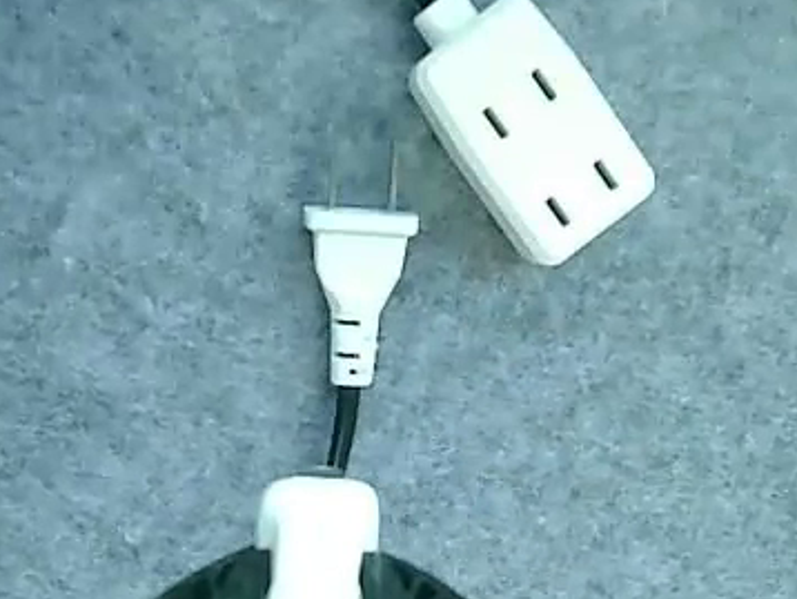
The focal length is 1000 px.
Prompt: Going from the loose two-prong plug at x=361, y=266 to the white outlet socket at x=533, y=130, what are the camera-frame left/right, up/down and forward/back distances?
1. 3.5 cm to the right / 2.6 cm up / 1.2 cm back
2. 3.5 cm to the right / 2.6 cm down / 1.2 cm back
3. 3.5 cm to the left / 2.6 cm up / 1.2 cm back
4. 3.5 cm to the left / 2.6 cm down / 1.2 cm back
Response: 1

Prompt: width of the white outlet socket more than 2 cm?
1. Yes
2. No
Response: 1

